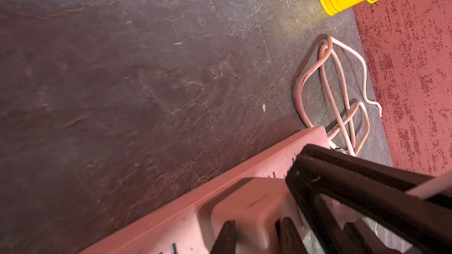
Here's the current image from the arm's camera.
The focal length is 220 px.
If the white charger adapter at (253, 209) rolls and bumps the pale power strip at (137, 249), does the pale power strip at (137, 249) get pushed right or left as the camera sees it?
Left
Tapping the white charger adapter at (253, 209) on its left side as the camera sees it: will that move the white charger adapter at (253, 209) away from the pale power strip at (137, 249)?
Yes
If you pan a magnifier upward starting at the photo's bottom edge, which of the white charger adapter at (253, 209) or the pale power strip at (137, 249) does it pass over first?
The pale power strip
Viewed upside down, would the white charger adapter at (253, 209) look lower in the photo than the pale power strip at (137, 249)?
Yes
